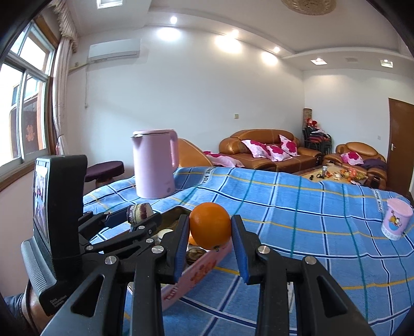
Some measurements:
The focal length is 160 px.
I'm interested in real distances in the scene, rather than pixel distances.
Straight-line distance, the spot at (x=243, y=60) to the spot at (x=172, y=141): 9.9 feet.
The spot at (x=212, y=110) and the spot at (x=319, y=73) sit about 11.5 feet from each other.
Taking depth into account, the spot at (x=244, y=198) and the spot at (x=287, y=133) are 10.8 feet apart.
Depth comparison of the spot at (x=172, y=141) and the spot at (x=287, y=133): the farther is the spot at (x=287, y=133).
